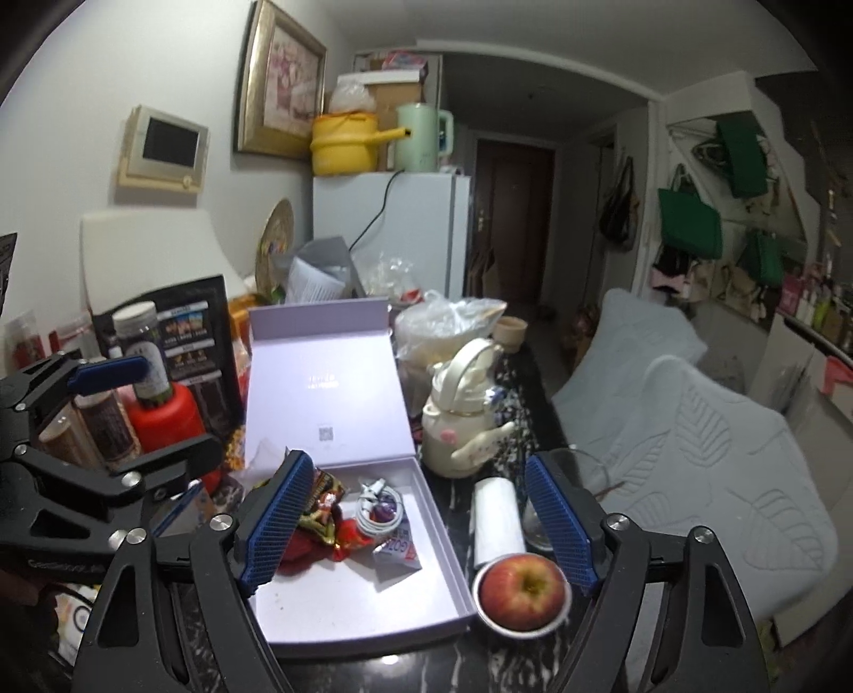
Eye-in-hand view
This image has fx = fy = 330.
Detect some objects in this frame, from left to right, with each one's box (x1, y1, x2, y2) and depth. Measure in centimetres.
black package pouch: [93, 275, 244, 442], 38.4 cm
white lidded box: [246, 299, 476, 658], 45.4 cm
yellow pot: [310, 112, 411, 176], 82.0 cm
white refrigerator: [313, 173, 470, 300], 96.0 cm
clear plastic bag: [329, 80, 376, 114], 71.6 cm
white coiled cable: [356, 479, 404, 538], 34.0 cm
clear plastic bag: [356, 254, 422, 304], 76.3 cm
clear plastic bag: [395, 291, 506, 368], 49.8 cm
cream kettle: [422, 338, 516, 478], 39.7 cm
white paper roll: [473, 478, 526, 569], 33.6 cm
red apple: [479, 554, 566, 631], 22.3 cm
clear glass cup: [521, 445, 611, 553], 31.7 cm
gray covered chair: [552, 288, 707, 461], 77.0 cm

